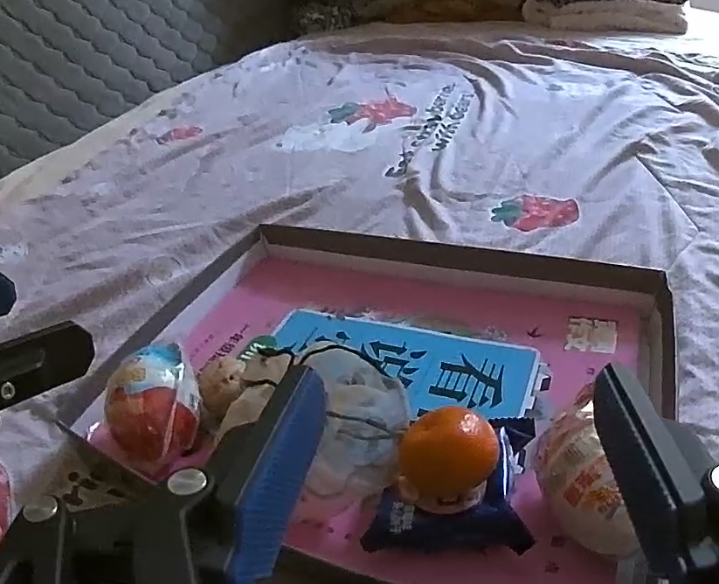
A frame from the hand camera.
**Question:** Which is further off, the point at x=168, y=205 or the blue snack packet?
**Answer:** the point at x=168, y=205

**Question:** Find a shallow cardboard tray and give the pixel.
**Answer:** x=469, y=258

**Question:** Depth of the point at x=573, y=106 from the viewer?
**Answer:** 58.5 cm

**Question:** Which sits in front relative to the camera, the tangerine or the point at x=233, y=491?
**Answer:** the point at x=233, y=491

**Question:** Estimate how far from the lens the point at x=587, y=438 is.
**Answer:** 18.5 cm

